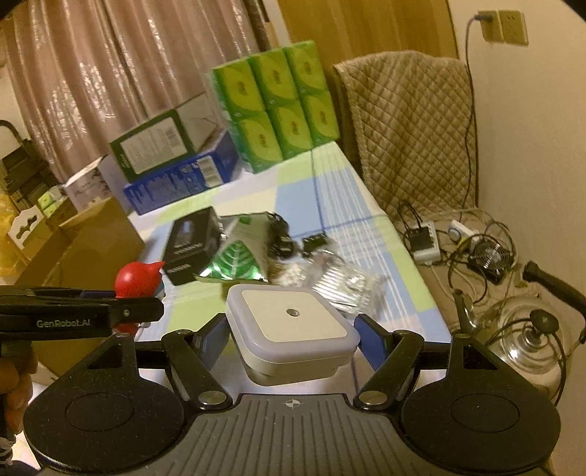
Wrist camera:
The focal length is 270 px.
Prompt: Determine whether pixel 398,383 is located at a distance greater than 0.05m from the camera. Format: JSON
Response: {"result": true}

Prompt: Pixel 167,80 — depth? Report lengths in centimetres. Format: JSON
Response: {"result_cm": 123.1}

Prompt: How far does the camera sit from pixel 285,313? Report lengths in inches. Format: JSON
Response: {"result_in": 4.9}

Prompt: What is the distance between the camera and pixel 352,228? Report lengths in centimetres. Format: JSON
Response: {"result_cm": 37.3}

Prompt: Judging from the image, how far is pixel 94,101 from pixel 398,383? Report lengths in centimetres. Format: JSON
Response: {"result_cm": 197.9}

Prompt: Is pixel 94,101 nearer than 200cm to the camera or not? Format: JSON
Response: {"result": true}

